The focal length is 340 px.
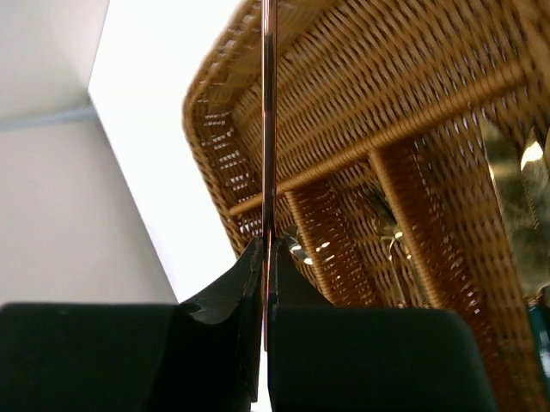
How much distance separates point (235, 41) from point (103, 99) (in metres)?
0.50

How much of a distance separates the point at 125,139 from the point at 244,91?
0.39 meters

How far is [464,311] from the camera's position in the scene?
21.0 centimetres

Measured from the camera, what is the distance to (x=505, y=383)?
21.7 cm

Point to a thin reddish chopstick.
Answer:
(268, 129)

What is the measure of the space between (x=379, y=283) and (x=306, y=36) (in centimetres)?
21.1

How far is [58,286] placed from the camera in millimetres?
631

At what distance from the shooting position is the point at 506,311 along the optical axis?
0.712 ft

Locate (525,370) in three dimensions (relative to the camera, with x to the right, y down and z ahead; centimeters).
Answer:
(15.9, 10.9, 21.8)

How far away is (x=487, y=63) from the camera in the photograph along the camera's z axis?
18.8 centimetres

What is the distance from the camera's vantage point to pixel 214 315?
6.7 cm

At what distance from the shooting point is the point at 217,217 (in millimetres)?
461

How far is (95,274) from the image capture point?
67.2cm

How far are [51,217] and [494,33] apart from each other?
754 mm

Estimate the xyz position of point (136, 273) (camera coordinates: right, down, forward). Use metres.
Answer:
(-0.311, 0.148, 0.713)

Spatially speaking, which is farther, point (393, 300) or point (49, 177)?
point (49, 177)

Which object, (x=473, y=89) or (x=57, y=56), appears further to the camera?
(x=57, y=56)
